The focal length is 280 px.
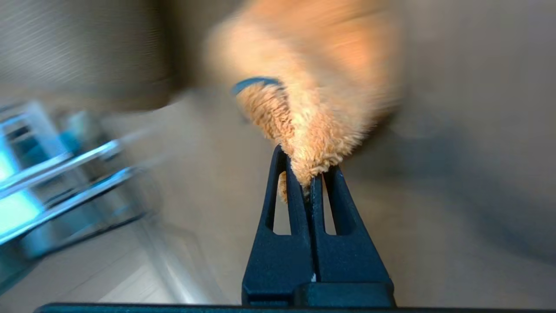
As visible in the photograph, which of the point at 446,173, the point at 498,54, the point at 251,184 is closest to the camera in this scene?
the point at 498,54

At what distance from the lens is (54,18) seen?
219 millimetres

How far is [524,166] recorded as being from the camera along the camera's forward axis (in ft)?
0.405

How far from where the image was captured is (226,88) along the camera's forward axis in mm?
283

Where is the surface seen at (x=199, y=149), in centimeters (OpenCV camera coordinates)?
(-11.8, -1.5, 41.9)

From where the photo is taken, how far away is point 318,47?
0.143m

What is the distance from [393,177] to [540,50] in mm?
99

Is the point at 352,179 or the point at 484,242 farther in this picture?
the point at 352,179

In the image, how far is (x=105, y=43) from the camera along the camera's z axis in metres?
0.241

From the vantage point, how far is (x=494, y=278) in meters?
0.162

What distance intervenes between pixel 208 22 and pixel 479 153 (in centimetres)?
23.0

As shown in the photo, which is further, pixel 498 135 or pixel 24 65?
pixel 24 65

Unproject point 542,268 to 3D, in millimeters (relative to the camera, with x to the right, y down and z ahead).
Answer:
(133, 54, 140)

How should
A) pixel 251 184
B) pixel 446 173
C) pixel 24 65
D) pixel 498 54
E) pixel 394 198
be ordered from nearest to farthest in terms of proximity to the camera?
pixel 498 54
pixel 446 173
pixel 394 198
pixel 24 65
pixel 251 184

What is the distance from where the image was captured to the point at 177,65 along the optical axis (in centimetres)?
32.1

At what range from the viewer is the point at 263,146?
28.5 cm

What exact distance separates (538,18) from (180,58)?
0.978 ft

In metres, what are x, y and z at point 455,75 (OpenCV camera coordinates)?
(0.081, -0.038, 0.127)

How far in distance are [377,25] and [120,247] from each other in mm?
2334

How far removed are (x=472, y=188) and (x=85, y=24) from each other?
30.2cm

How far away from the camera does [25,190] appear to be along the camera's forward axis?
1.016 m

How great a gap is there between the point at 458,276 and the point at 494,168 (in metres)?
0.088
